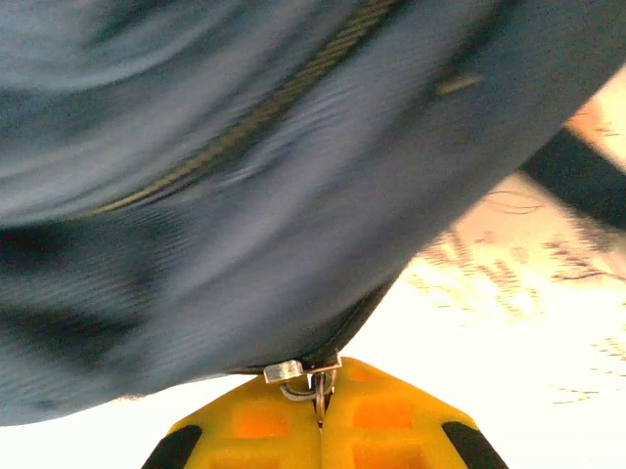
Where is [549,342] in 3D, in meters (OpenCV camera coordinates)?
(0.090, 0.042, 0.146)

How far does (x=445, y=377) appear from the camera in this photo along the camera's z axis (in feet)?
0.504

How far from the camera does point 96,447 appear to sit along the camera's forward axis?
0.612ft

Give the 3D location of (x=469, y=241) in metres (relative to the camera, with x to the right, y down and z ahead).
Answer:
(0.060, 0.003, 0.150)

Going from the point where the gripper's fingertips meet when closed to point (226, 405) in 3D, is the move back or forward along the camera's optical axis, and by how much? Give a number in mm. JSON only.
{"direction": "back", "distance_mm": 24}

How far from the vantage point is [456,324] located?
0.152m

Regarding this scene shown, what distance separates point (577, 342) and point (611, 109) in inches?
3.45

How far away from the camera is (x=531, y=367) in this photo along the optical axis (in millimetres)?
147

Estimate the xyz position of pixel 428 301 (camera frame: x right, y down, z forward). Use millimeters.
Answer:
(46, 27, 154)

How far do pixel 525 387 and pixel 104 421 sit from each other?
0.193 metres

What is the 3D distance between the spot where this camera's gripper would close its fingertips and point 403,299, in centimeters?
7.2

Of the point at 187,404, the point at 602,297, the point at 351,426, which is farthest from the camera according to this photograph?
the point at 187,404

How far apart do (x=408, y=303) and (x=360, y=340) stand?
0.025 meters

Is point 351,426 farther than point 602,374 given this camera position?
No

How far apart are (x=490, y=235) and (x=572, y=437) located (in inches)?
3.27

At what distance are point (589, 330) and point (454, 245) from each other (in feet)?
0.193

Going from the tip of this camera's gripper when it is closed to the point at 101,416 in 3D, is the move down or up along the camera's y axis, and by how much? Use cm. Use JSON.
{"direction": "down", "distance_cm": 5.4}

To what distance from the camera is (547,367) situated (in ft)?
0.479

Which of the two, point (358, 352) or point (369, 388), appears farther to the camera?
point (358, 352)

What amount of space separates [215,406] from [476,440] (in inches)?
1.75

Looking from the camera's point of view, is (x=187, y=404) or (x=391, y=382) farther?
(x=187, y=404)

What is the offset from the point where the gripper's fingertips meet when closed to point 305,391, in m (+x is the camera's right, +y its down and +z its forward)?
(-0.003, -0.005, -0.019)

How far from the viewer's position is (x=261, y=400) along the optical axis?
72mm

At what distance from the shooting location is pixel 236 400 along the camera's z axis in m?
0.071

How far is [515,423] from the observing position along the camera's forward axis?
0.149 m

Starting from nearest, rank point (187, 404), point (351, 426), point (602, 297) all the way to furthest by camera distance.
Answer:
point (351, 426), point (602, 297), point (187, 404)

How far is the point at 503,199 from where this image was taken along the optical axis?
0.483ft
